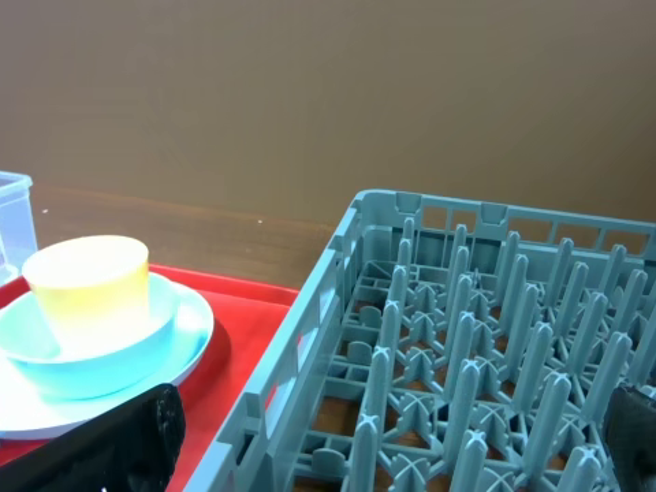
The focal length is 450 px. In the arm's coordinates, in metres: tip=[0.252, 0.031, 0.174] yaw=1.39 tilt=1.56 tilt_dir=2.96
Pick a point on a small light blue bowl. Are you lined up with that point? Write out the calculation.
Small light blue bowl: pixel (93, 376)
Going straight down, the gripper lands: below the image
Error right in the image ≈ -0.190 m
Error up in the image ≈ 0.157 m
Image right, in the arm's axes = (cos(yaw), sin(yaw)) = (cos(1.39), sin(1.39)) = (0.180, 0.984)
Image up, in the arm's axes = (-sin(yaw), cos(yaw)) = (-0.984, 0.180)
Move = error right × image right + error up × image up = -0.190 × (0.180, 0.984) + 0.157 × (-0.984, 0.180) = (-0.189, -0.159) m
Target = tip + move = (0.252, 0.031) + (-0.189, -0.159) = (0.063, -0.128) m
Length of the move = √((-0.189)² + (-0.159)²) = 0.247 m
Lined up (within 0.02 m)? 0.247 ≥ 0.02, so no
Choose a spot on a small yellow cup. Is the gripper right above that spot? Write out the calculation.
Small yellow cup: pixel (85, 274)
Going straight down, the gripper lands: below the image
Error right in the image ≈ -0.211 m
Error up in the image ≈ 0.197 m
Image right, in the arm's axes = (cos(yaw), sin(yaw)) = (cos(1.39), sin(1.39)) = (0.180, 0.984)
Image up, in the arm's axes = (-sin(yaw), cos(yaw)) = (-0.984, 0.180)
Move = error right × image right + error up × image up = -0.211 × (0.180, 0.984) + 0.197 × (-0.984, 0.180) = (-0.232, -0.172) m
Target = tip + move = (0.252, 0.031) + (-0.232, -0.172) = (0.020, -0.141) m
Length of the move = √((-0.232)² + (-0.172)²) = 0.289 m
Lined up (within 0.02 m)? 0.289 ≥ 0.02, so no
